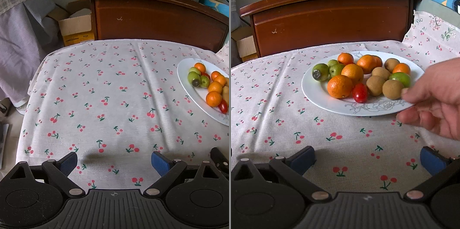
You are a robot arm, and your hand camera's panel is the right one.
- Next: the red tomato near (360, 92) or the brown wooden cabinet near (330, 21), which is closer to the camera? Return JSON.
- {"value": "red tomato"}
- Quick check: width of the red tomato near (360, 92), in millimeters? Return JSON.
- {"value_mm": 20}
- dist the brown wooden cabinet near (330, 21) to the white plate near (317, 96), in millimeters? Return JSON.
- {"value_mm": 262}
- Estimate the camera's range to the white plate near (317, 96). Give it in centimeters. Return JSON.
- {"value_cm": 21.0}
